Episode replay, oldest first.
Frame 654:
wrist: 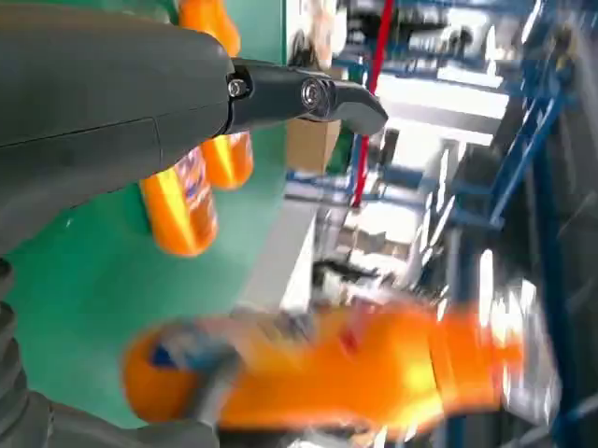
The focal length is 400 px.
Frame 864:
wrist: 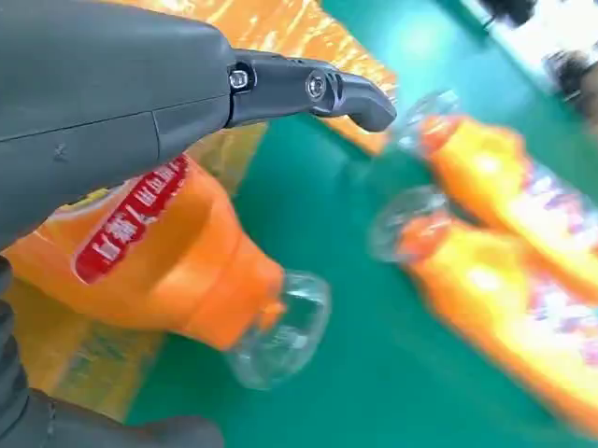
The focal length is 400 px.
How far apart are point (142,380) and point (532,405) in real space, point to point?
around 32.9 cm
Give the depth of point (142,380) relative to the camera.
around 17.8 cm
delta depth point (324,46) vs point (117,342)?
around 17.2 cm
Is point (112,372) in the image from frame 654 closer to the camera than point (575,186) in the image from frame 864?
yes
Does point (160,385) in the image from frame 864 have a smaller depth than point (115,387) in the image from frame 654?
yes
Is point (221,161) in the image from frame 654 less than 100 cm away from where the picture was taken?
yes
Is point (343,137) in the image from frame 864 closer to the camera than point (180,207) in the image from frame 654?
yes
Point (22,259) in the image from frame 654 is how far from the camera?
around 31.6 cm
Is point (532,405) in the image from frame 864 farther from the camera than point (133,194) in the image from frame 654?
no
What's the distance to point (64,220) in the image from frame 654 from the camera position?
around 35.5 cm
